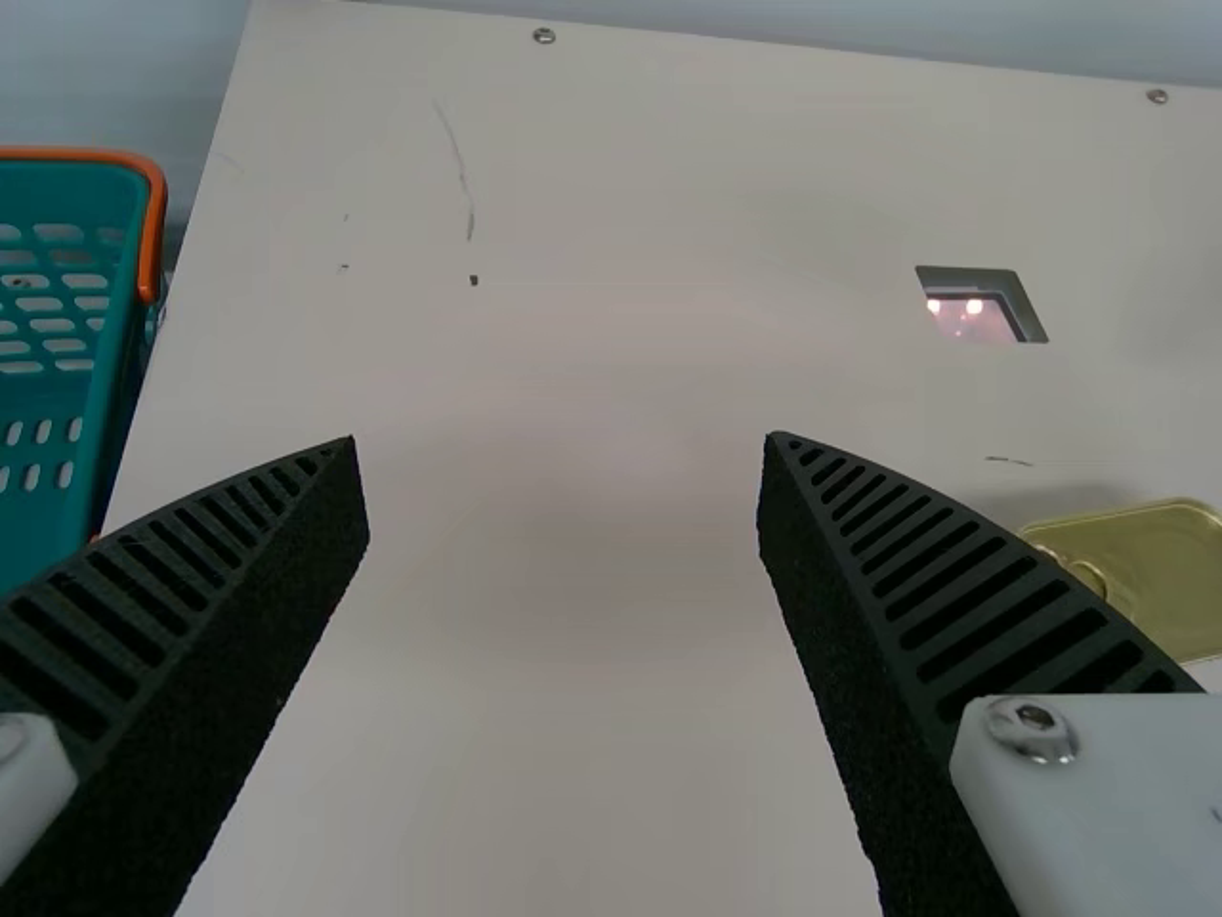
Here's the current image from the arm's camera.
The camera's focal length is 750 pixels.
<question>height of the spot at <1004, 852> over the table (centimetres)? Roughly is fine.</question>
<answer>~20cm</answer>
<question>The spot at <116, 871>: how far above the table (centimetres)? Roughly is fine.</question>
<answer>~17cm</answer>
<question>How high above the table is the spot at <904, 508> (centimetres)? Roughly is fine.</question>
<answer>~17cm</answer>
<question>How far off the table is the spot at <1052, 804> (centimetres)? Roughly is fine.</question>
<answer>~20cm</answer>
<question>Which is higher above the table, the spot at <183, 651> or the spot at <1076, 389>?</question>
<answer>The spot at <183, 651></answer>
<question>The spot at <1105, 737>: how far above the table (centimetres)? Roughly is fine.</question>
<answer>~20cm</answer>
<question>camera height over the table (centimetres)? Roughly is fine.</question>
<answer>~26cm</answer>
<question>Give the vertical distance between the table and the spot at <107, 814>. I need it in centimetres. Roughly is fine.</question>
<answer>~18cm</answer>
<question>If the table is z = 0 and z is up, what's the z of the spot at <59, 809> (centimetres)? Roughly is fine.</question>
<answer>~18cm</answer>
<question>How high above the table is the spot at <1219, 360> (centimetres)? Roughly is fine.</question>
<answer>~0cm</answer>
